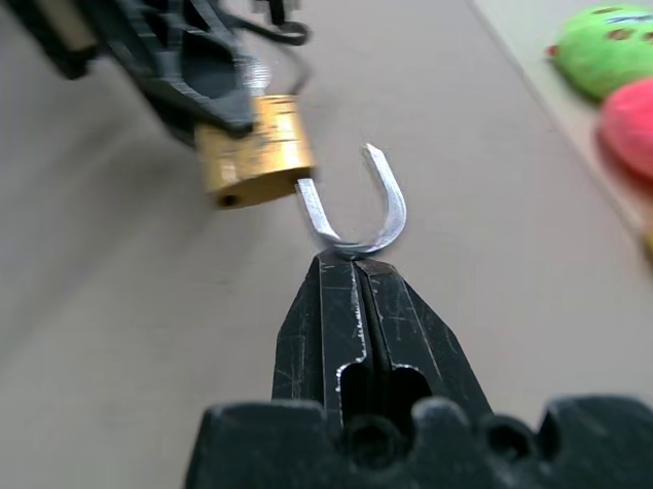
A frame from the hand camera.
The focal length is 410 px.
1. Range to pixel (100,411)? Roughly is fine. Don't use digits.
thirteen centimetres
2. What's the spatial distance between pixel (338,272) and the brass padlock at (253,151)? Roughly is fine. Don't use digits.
four centimetres
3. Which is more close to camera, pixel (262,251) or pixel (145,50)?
pixel (145,50)
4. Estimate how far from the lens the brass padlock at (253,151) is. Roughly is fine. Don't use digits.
nine centimetres
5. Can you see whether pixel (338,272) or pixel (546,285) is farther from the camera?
pixel (546,285)
